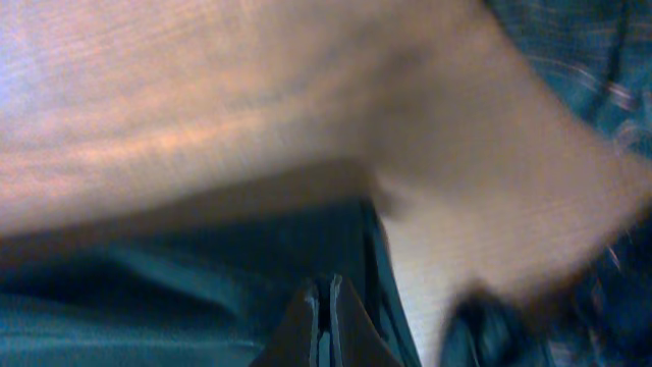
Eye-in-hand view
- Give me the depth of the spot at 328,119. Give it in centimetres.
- 18.9 centimetres
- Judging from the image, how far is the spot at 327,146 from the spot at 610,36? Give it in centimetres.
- 14.7 centimetres
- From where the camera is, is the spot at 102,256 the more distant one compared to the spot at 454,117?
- Yes
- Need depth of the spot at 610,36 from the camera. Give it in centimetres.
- 15.6 centimetres
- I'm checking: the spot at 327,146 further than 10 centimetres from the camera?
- Yes
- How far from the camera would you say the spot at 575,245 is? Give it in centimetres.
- 17.2 centimetres
